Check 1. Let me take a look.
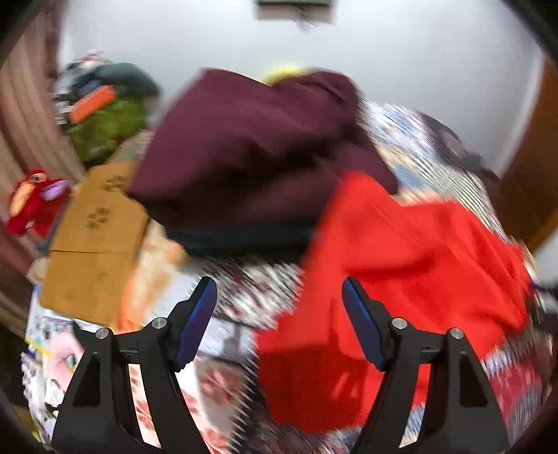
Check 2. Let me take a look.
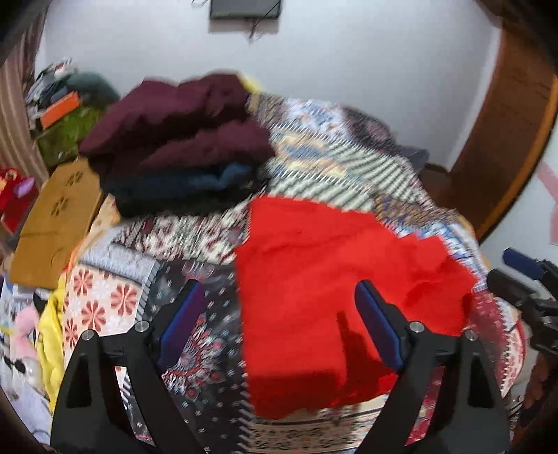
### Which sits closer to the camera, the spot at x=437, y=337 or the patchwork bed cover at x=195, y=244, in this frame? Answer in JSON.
{"value": "spot at x=437, y=337"}

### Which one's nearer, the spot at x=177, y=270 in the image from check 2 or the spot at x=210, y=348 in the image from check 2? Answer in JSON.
{"value": "spot at x=210, y=348 in the image from check 2"}

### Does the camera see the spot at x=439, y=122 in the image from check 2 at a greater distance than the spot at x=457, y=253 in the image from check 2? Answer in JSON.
{"value": true}

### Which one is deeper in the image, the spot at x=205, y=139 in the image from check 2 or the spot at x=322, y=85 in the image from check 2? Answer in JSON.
{"value": "spot at x=322, y=85 in the image from check 2"}

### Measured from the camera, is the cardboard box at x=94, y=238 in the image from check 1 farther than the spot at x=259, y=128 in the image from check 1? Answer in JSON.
{"value": true}

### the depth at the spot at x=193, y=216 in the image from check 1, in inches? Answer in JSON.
{"value_in": 6.5}

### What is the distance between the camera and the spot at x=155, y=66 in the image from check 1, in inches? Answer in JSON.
{"value_in": 34.4}

